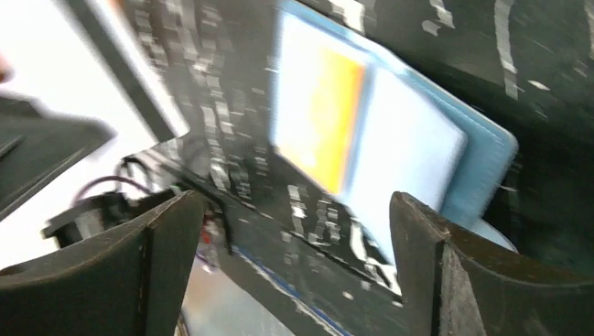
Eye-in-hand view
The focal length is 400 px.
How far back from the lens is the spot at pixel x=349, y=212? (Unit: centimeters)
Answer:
It's roughly 25.0 centimeters from the lens.
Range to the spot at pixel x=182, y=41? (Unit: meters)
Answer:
I'd say 0.373 meters.
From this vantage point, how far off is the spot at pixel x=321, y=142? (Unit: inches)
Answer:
It's about 9.1 inches away.
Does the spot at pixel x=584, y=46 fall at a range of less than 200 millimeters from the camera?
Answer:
Yes
